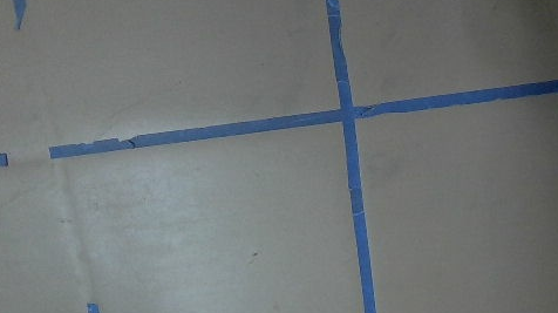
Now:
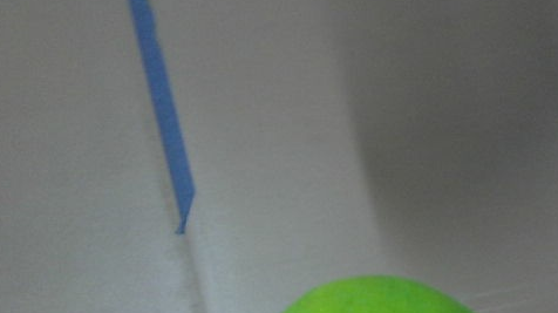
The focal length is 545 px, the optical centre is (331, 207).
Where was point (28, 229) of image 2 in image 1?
out of view
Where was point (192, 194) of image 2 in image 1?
[24, 5]
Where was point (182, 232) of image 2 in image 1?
[19, 28]
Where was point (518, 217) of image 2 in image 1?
[218, 34]
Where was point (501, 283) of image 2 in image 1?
[210, 76]
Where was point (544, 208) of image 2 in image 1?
[233, 30]
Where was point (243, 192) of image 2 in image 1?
[54, 6]
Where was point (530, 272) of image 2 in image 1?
[227, 70]
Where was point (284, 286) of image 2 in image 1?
[80, 69]
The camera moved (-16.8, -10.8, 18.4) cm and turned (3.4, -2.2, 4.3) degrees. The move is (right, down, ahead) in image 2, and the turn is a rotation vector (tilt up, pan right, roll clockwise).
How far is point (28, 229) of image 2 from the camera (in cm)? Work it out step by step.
Same point in image 1: out of view, so can't triangulate
Depth ≈ 26.4 cm
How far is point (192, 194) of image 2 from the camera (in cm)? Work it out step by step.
Same point in image 1: (24, 5)
Lens distortion: small
With the camera's turn undone = (24, 5) rotated by (-3.4, 2.2, -4.3) degrees = (44, 66)
Disparity in x = 44 - 192 = -148 px
Pixels from centre = 44 - 331 = -287 px
Depth = (focal length × move right - pixels from centre × move ahead) / disparity = (545 × (-16.8) - (-287) × 18.4) / (-148) = (-9156 - (-5280.8)) / (-148) = -3875.2 / (-148) = 26.2 cm
